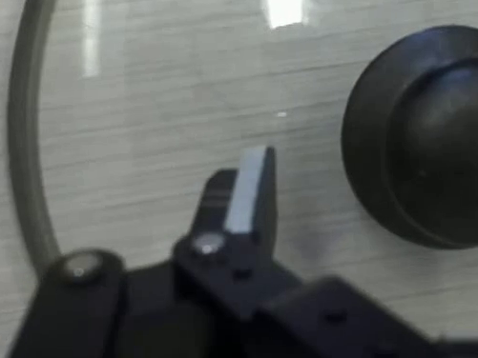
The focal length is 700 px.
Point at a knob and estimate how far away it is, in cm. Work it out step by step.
Position in the image: (474, 143)
Edge pixels: (440, 25), (470, 247)
Span in pixels = sqrt((470 - 440)**2 + (247 - 25)**2) = 224 px
True span ~ 5.8 cm
Depth = focal length * true span / span in pixels = 700 * 5.8 / 224 = 18.1 cm
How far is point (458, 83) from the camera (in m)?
0.170
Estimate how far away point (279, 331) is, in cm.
9.0
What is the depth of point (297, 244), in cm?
22.1
